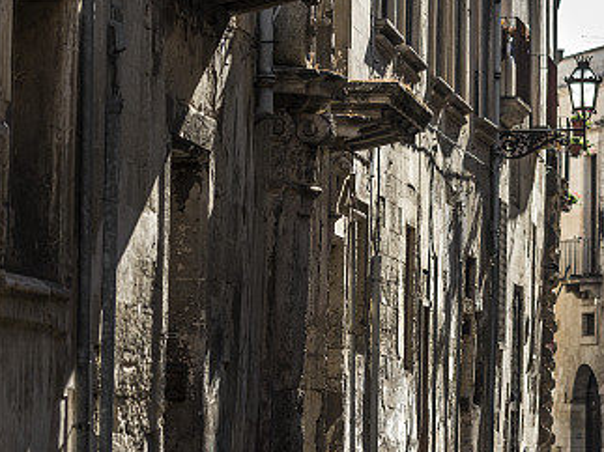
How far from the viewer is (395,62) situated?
22387 mm

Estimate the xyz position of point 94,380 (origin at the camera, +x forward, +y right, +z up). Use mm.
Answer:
(10771, -970, -722)

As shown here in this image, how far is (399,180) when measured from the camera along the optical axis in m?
23.4

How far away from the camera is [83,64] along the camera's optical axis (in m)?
10.6

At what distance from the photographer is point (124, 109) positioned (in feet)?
37.0

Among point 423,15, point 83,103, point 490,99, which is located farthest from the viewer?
point 490,99

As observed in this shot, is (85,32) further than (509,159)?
No

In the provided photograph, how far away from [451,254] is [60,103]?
1703 cm

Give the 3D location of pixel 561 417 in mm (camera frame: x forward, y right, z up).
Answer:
(54742, 6220, -4584)

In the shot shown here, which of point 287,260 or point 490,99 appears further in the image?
point 490,99

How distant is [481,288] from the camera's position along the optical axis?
29475mm

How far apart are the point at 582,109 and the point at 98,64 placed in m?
20.9

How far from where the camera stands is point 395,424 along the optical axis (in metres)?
23.2

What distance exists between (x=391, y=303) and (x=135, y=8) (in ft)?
38.3

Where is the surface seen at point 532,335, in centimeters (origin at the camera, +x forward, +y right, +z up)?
(3508, 352, -167)

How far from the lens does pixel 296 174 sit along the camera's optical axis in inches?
590

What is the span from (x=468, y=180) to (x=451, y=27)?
223 centimetres

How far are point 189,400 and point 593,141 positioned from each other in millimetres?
43960

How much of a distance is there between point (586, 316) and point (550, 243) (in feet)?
59.1

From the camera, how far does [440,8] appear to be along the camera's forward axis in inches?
1036

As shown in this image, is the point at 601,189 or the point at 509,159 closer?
the point at 509,159

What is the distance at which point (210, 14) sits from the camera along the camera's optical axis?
13.1 meters

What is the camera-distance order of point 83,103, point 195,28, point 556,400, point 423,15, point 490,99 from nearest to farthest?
point 83,103 < point 195,28 < point 423,15 < point 490,99 < point 556,400
